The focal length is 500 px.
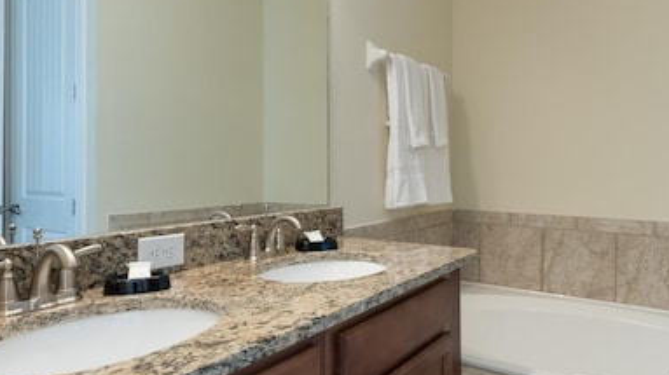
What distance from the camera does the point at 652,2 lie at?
7.38 feet

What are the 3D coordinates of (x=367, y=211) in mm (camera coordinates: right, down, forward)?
(150, 109, 2186)

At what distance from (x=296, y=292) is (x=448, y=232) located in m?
1.84

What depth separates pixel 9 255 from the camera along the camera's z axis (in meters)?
1.01

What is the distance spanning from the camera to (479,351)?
1992 millimetres

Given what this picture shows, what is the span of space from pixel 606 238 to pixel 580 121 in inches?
23.3

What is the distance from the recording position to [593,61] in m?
2.40

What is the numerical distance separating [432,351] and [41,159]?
1060mm

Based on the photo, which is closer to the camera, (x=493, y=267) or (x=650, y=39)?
(x=650, y=39)

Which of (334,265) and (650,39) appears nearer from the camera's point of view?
(334,265)

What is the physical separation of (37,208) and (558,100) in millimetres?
2297

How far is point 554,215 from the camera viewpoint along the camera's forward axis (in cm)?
252

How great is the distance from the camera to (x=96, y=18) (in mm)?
1263

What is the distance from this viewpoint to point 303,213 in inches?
70.8

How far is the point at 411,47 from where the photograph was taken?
249 cm

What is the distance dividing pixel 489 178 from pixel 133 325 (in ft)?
7.05

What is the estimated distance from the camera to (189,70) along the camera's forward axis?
1494mm

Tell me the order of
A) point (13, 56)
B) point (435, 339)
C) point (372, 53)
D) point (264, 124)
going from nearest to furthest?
point (13, 56), point (435, 339), point (264, 124), point (372, 53)

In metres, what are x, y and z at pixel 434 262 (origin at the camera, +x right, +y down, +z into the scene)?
(0.28, 0.21, 1.37)

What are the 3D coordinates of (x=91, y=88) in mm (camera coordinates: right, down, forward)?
(-573, -235, 1252)

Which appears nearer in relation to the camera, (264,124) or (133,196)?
(133,196)

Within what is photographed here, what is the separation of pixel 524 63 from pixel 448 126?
1.67ft

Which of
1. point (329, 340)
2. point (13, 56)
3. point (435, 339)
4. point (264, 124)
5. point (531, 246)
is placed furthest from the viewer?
point (531, 246)
